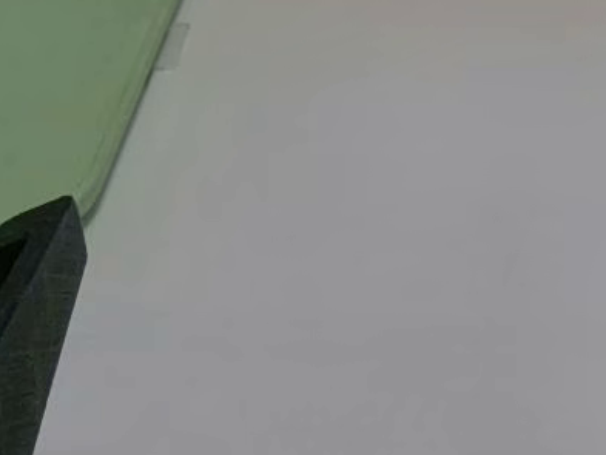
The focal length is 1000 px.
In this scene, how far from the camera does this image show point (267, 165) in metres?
0.305

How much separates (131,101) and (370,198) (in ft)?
0.287

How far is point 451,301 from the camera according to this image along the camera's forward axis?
10.17 inches

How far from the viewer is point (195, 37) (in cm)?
36.3

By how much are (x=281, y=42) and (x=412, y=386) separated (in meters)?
0.164

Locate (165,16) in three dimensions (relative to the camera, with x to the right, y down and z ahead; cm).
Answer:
(-4.8, -7.5, 36.7)

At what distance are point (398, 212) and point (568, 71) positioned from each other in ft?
0.321

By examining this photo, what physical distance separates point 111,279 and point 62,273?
0.157 metres

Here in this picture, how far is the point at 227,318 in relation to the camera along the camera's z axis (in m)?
0.257

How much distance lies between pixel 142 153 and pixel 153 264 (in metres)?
0.051

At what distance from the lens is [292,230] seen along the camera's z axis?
0.282m

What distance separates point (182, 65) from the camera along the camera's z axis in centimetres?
34.9

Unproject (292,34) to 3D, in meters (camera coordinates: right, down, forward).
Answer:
(-0.003, -0.069, 0.363)

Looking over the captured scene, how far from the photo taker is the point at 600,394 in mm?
233

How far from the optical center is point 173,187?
0.978 feet

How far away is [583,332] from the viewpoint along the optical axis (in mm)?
249

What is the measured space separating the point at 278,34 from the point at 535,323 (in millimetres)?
161

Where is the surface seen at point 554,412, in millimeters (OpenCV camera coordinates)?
(59, 43, 229)
